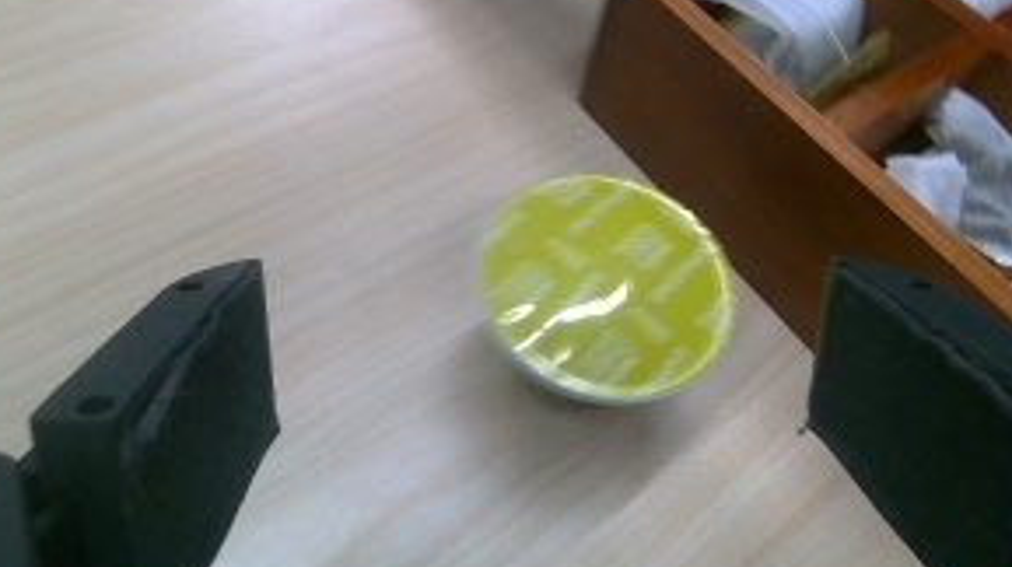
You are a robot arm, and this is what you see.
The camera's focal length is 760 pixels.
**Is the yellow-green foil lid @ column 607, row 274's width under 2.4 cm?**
No

